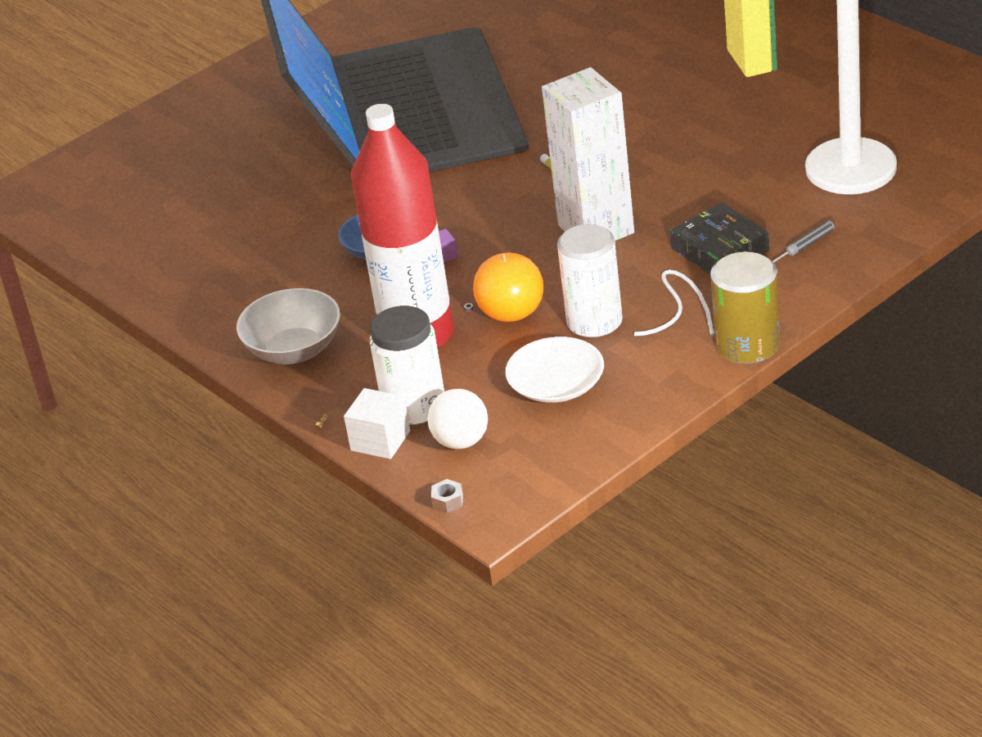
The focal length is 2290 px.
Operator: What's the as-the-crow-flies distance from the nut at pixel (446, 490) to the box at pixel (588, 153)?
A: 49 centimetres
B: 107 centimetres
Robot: A: 49 centimetres
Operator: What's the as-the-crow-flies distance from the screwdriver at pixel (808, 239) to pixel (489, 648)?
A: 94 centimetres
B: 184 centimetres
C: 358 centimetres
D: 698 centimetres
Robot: A: 94 centimetres
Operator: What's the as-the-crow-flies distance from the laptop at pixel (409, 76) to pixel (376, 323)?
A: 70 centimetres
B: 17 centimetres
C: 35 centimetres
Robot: A: 70 centimetres
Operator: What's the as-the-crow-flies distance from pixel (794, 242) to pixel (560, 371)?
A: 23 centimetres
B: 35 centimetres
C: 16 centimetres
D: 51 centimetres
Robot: B: 35 centimetres
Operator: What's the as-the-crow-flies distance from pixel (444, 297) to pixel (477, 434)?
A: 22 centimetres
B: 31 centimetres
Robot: A: 22 centimetres
